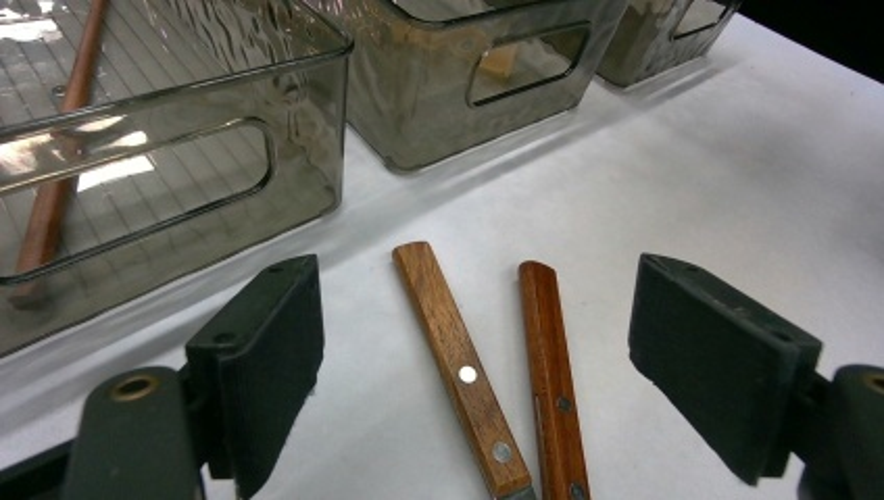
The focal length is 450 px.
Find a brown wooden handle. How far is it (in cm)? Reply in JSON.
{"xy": [559, 446], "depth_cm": 14.2}
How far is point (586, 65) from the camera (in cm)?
25.8
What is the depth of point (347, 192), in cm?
20.9
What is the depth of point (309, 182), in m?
0.17
